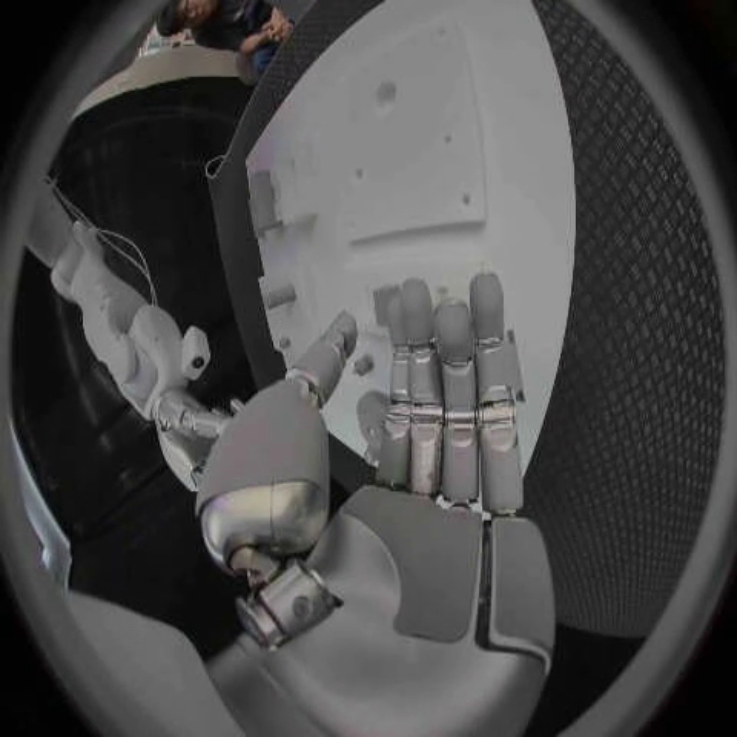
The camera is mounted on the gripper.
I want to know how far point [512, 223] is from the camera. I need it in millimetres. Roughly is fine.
about 86 millimeters
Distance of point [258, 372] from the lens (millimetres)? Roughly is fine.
about 511 millimeters
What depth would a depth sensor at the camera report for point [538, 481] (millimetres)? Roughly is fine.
about 124 millimeters
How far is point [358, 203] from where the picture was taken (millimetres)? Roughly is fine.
about 136 millimeters
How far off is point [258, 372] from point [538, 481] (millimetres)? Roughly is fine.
about 586 millimeters
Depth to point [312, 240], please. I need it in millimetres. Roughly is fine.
about 192 millimeters
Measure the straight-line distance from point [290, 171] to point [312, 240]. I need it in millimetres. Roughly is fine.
about 64 millimeters
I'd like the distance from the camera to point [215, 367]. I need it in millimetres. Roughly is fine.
about 1019 millimeters
